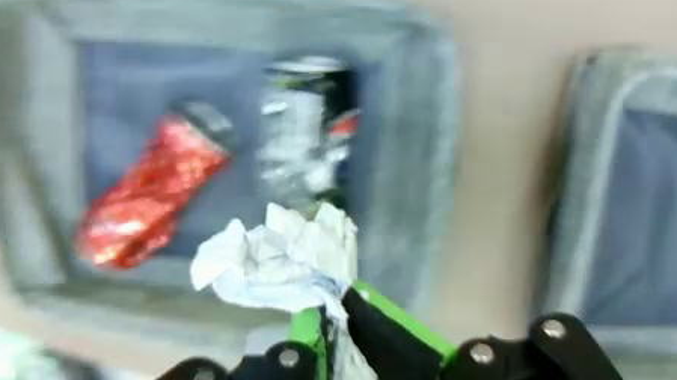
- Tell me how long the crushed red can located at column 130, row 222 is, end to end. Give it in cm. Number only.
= 13.4
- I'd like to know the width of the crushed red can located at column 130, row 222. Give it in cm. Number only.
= 4.3
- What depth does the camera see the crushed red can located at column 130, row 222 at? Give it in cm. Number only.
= 35.0
